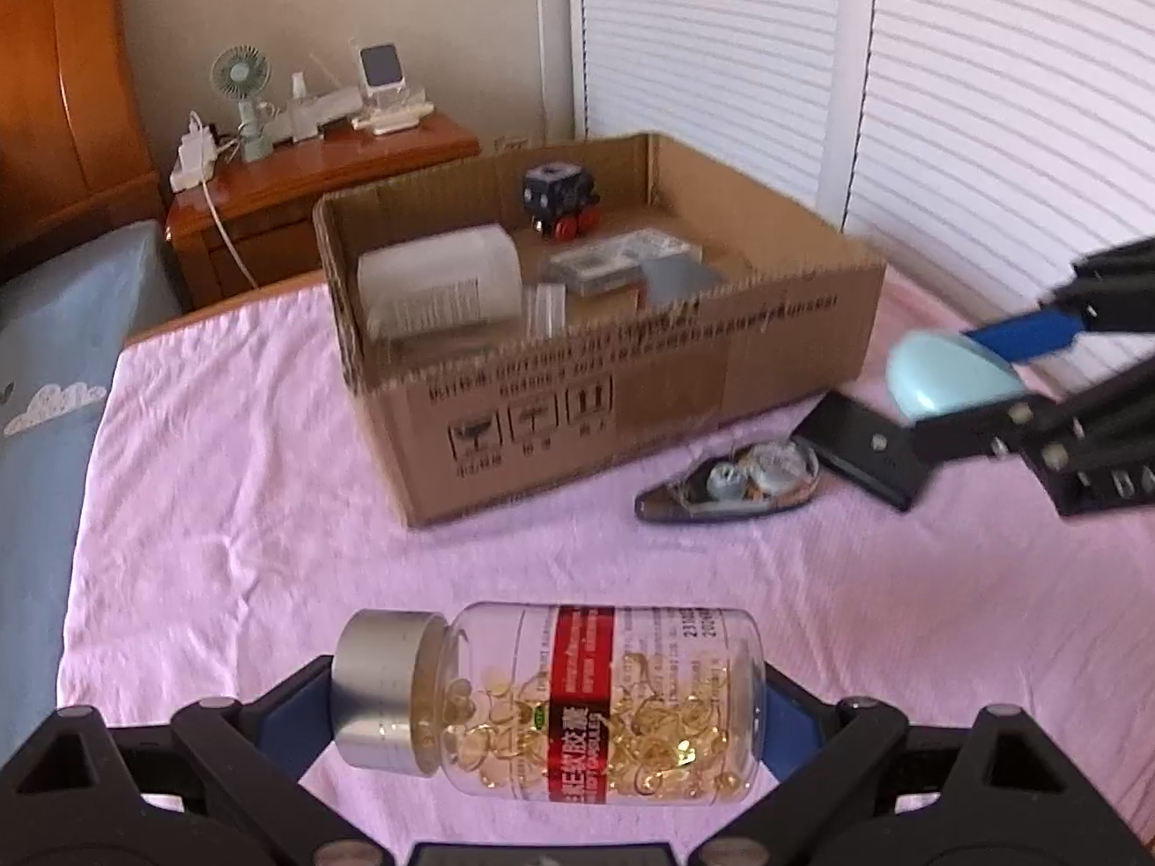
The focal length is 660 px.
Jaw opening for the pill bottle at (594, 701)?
4.0 cm.

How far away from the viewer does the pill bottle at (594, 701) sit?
11.9 cm.

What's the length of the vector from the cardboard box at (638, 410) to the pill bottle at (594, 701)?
17.2 cm.

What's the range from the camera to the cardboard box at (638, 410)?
27.0 cm.

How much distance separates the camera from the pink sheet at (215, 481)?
30.3 cm.

